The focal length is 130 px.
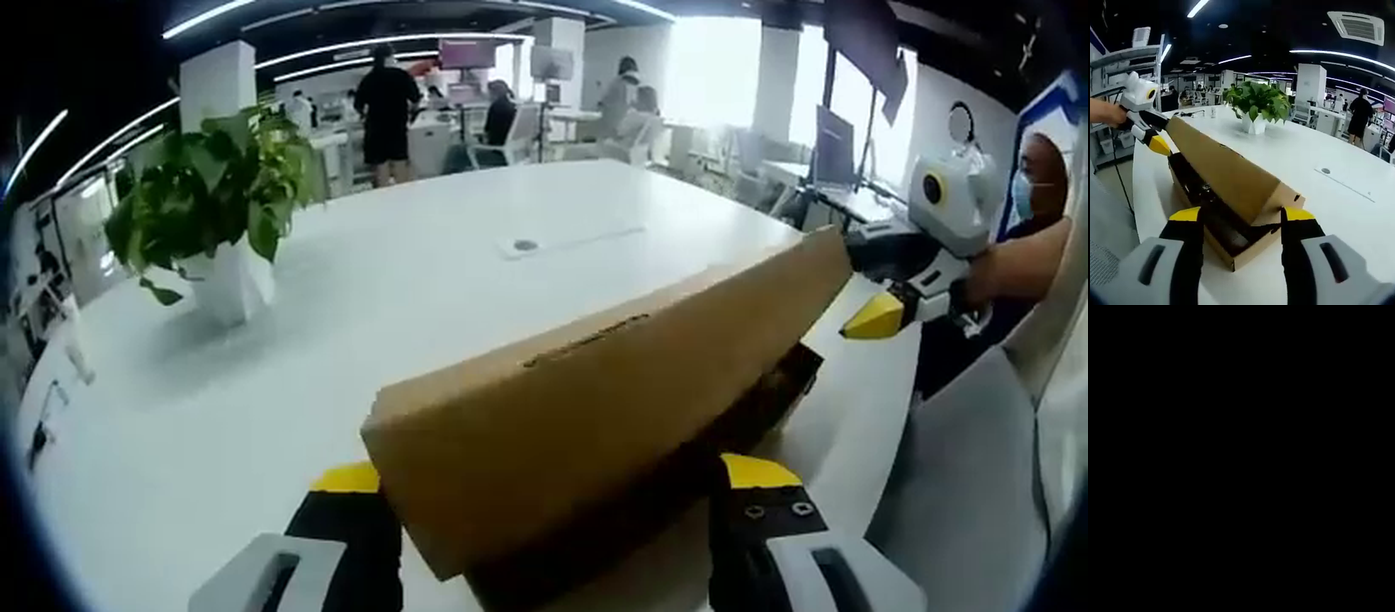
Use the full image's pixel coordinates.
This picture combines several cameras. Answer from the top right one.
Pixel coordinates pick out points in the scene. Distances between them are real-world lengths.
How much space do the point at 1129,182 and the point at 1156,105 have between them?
129.2 cm

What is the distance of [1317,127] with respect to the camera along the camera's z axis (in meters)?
2.80

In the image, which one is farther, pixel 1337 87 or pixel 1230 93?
pixel 1337 87

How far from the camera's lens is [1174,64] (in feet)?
16.47

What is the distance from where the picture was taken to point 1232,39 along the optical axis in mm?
3103

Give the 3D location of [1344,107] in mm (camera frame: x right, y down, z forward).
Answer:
(4976, -2152, 4851)

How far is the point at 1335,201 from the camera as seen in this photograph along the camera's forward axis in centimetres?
30.1

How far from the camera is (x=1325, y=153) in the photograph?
1.943 feet

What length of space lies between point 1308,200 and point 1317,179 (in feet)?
0.39

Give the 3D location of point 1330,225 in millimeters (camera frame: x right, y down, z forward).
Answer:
(211, 175, 234)

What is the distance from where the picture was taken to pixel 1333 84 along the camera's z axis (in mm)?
4885

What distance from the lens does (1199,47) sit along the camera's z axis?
3.58 meters

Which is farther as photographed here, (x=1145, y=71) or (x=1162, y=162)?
(x=1145, y=71)

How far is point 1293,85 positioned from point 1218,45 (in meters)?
3.60

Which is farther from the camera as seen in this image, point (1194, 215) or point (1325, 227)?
point (1325, 227)

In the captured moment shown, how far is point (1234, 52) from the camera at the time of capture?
4.32m

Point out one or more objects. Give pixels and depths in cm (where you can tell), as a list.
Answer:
- counter (1342, 209): 26.9 cm
- shoe box (1228, 209)

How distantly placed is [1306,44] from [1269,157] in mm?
4275
